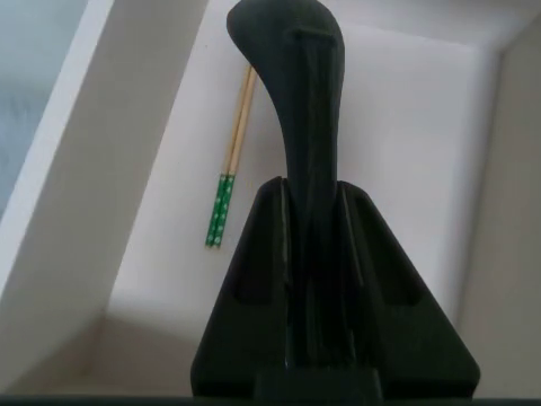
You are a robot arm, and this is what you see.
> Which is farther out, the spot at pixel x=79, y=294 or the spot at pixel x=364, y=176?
The spot at pixel x=364, y=176 is deeper.
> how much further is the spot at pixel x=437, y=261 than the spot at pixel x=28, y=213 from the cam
It's 10.6 centimeters farther away.
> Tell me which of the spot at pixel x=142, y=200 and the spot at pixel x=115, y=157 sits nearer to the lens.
The spot at pixel x=115, y=157 is nearer the lens.
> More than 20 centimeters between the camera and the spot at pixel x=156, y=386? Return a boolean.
True
